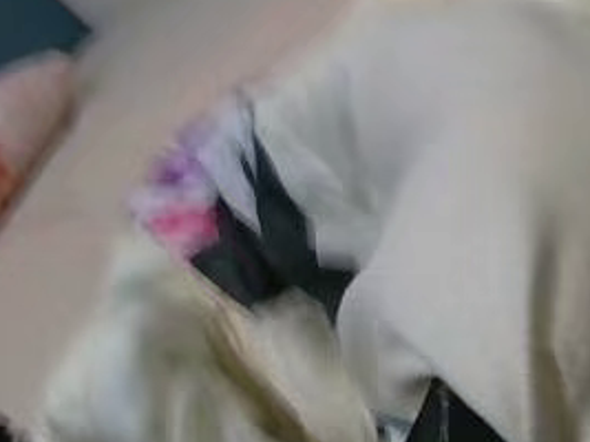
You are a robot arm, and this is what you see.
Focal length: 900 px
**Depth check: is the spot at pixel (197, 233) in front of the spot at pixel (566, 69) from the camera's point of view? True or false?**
False.

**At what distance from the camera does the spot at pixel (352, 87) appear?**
6.1 inches.

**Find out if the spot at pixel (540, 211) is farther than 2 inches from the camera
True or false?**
True.

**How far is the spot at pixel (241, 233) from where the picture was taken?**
17.8 inches.

